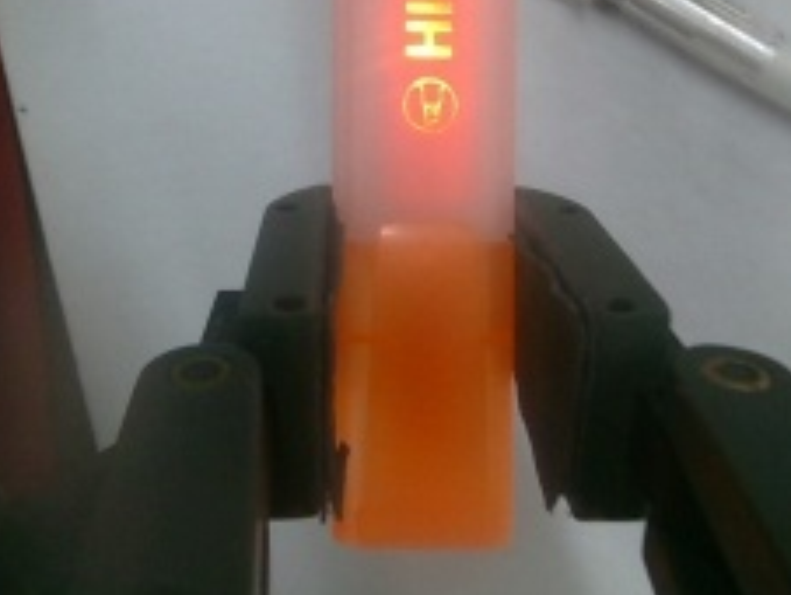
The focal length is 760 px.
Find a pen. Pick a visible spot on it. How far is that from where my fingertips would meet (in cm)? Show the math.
Where the fingertips would meet: pixel (412, 245), depth ≈ 11.2 cm
Pen: pixel (722, 36), depth ≈ 15.5 cm
Forward = object depth − fingertip depth = 15.5 − 11.2 = 4.3 cm
Right of the fingertips ≈ 6.7 cm
Down from the fingertips ≈ -4.0 cm
Total distance = √(forward² + right² + down²) = √(4.3² + 6.7² + (-4.0)²) = 8.9 cm
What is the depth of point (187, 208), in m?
0.176
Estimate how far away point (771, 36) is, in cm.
15.2
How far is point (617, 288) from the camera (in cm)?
7.2
